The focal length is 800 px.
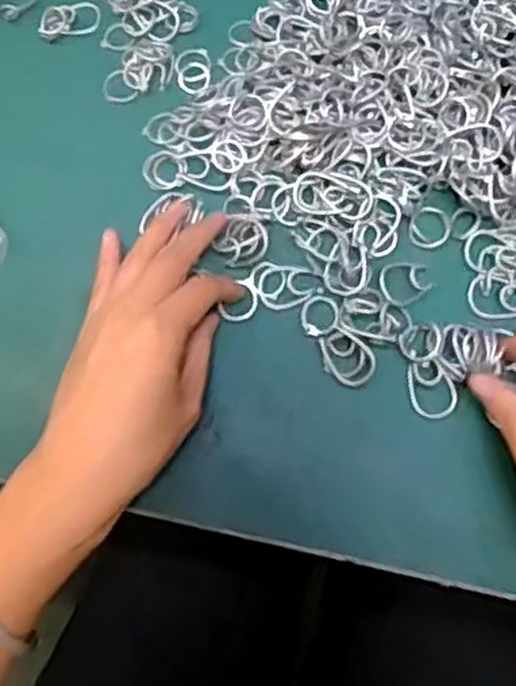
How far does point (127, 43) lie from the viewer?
462 millimetres

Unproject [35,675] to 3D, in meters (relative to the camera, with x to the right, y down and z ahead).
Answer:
(-0.138, 0.198, 0.546)

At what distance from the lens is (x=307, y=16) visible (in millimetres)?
451

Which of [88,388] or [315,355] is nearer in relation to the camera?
[88,388]

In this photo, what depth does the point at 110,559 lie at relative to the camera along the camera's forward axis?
1.816ft

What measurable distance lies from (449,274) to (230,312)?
0.386 ft

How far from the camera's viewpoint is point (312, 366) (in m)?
0.421

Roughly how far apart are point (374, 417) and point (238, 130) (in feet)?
0.550

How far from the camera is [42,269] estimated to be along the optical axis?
0.438 m

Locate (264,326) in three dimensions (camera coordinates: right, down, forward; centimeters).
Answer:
(0.3, -1.0, 42.6)

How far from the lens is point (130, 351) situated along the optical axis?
0.357 metres

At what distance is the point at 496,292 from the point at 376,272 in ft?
0.208

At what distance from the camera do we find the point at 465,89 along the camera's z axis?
43.3 cm

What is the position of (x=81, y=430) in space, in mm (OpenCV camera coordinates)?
(-76, 35, 358)

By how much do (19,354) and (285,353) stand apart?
141 mm

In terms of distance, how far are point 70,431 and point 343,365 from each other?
5.50 inches

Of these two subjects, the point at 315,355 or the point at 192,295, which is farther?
the point at 315,355

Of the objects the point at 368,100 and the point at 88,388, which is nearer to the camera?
the point at 88,388

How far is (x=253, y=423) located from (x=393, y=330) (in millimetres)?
85

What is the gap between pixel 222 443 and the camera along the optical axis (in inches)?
16.53

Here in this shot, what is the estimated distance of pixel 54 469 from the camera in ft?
1.176
